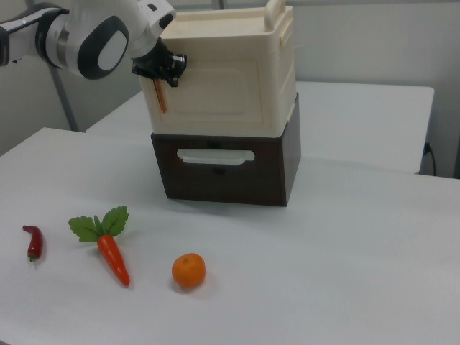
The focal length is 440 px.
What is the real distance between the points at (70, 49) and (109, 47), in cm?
6.1
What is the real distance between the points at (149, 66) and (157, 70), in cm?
6.6
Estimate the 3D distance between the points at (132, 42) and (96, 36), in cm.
10.1
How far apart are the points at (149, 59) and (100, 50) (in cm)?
16.8
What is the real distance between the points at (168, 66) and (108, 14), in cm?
23.3
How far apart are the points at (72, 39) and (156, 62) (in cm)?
20.7
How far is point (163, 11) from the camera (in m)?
0.824
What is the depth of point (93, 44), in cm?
70.6
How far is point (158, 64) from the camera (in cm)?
89.1
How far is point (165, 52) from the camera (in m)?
0.893
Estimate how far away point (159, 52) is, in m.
0.874
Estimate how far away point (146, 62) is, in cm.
87.6
